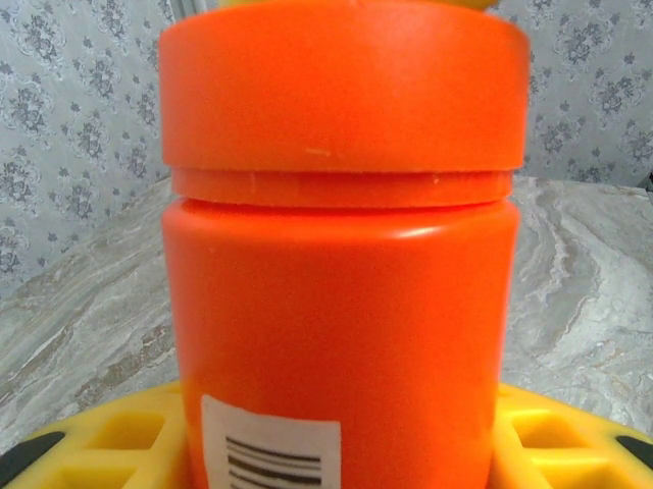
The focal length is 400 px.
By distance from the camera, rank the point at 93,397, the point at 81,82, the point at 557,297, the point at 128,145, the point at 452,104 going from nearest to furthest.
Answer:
the point at 452,104 → the point at 93,397 → the point at 557,297 → the point at 81,82 → the point at 128,145

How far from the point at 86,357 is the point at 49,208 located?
0.238m

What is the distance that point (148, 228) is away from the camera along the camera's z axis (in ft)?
1.787

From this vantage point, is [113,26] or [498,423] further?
[113,26]

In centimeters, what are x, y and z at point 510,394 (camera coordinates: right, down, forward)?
(3.3, 2.8, 7.4)

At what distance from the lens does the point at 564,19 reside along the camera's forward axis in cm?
50.7

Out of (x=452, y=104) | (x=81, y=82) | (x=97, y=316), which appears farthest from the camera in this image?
(x=81, y=82)

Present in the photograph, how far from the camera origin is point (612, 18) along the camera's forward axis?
0.490m

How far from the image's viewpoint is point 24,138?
47.1 centimetres

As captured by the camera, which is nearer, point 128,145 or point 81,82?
point 81,82

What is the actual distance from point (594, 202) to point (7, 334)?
2.309 feet

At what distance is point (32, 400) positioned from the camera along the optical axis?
350 millimetres

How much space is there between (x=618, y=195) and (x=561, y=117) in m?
0.137

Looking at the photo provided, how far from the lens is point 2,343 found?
0.404 meters

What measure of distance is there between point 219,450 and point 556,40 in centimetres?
63.7

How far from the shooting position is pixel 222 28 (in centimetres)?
4.2

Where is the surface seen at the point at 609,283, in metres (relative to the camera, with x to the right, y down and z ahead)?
(0.284, 0.039, 0.405)

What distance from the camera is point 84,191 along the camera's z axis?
552 mm

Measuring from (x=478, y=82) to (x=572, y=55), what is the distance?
61.7cm

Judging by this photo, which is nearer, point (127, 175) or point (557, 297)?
point (557, 297)

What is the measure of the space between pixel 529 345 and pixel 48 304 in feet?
1.650

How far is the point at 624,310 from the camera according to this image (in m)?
0.377

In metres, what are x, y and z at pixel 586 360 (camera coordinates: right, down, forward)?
(0.218, 0.099, 0.339)
